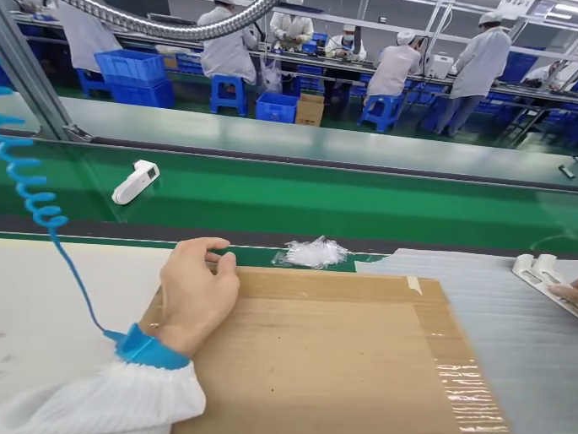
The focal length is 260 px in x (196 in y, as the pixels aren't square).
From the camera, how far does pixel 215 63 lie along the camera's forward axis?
109.68 inches

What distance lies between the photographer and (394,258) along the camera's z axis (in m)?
0.396

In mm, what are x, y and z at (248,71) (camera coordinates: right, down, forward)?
(-410, -2015, 2814)

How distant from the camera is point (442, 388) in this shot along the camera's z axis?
0.247 m

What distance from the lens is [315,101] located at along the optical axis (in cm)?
258.4

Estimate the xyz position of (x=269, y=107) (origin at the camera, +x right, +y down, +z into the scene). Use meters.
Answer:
(-0.197, -1.533, 2.838)

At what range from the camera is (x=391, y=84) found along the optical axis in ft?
9.176

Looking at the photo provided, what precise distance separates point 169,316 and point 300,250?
0.179 m

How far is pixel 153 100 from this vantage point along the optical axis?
9.700 ft

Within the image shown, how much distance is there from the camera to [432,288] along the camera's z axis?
0.348 metres

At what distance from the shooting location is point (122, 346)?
0.690 ft

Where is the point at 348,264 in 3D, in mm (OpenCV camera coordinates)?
(87, 92, 375)

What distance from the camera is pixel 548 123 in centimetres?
460.2
